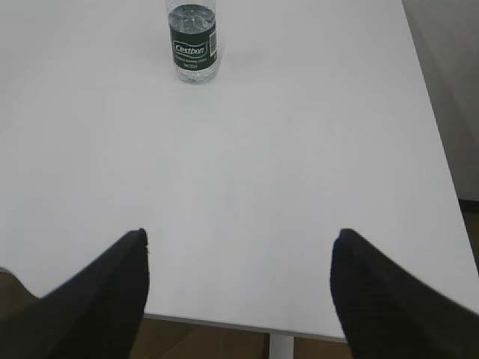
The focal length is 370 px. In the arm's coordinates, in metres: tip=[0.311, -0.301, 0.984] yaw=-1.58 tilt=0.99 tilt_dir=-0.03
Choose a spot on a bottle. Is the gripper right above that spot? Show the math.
Bottle: pixel (192, 41)
Going straight down, the gripper lands at: (226, 338)
Error right in the image: about -0.039 m
Error up in the image: about 0.317 m
Image right, in the arm's axes = (cos(yaw), sin(yaw)) = (cos(-1.58), sin(-1.58)) = (-0.009, -1.000)
Image up, in the arm's axes = (-sin(yaw), cos(yaw)) = (1.000, -0.009)
Move = error right * image right + error up * image up = -0.039 * (-0.009, -1.000) + 0.317 * (1.000, -0.009) = (0.317, 0.036) m
Goal = tip + move = (0.311, -0.301) + (0.317, 0.036) = (0.628, -0.265) m
Distance to move = sqrt(0.317^2 + 0.036^2) = 0.319 m
Lined up (within 0.02 m)? 0.319 >= 0.02, so no
